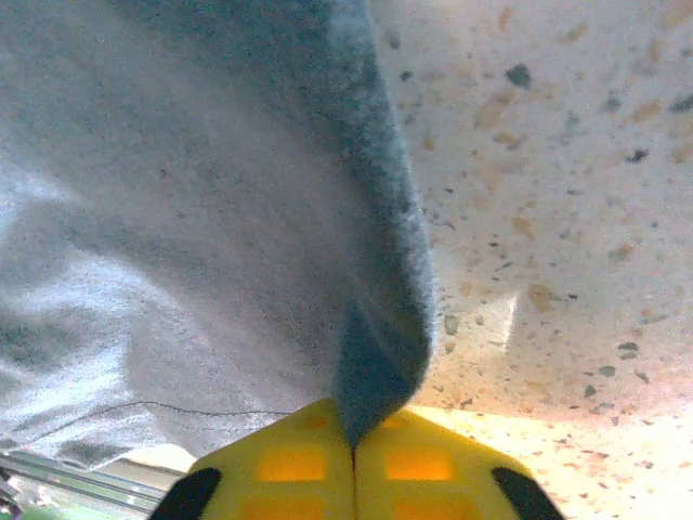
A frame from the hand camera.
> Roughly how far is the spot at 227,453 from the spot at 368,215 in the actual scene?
4.4 cm
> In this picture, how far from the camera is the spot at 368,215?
6.5 cm
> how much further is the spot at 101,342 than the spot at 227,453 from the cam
3.6 cm
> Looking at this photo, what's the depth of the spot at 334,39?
5.2 cm
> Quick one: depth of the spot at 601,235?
5.6 cm
